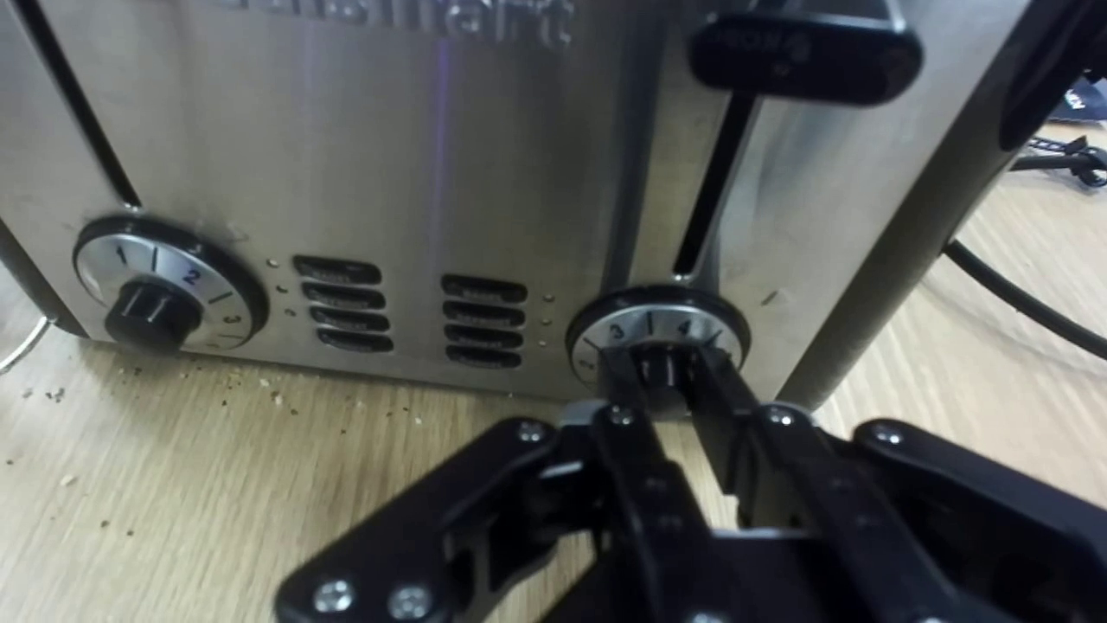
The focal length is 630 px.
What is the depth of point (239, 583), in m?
0.177
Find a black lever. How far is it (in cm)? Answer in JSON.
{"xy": [805, 60], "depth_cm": 8.8}
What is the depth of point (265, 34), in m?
0.121
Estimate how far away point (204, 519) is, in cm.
18.7
